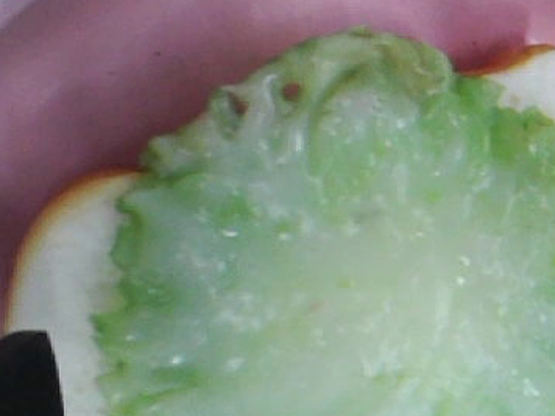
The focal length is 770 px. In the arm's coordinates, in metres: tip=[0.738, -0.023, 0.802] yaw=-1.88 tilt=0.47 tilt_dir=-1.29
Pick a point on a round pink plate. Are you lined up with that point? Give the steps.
Round pink plate: at (108, 50)
Spot straight below the gripper: (294, 318)
Gap right in the image ≈ -0.033 m
Gap up in the image ≈ 0.053 m
Image right, in the arm's axes = (cos(yaw), sin(yaw)) = (cos(-1.88), sin(-1.88)) = (-0.304, -0.953)
Image up, in the arm's axes = (-sin(yaw), cos(yaw)) = (0.953, -0.304)
Move = gap right × image right + gap up × image up = -0.033 × (-0.304, -0.953) + 0.053 × (0.953, -0.304) = (0.061, 0.015) m
New position = tip + move = (0.738, -0.023) + (0.061, 0.015) = (0.799, -0.008) m
Distance to move = √(0.061² + 0.015²) = 0.063 m
Lined up (within 0.02 m)? 0.063 ≥ 0.02, so no
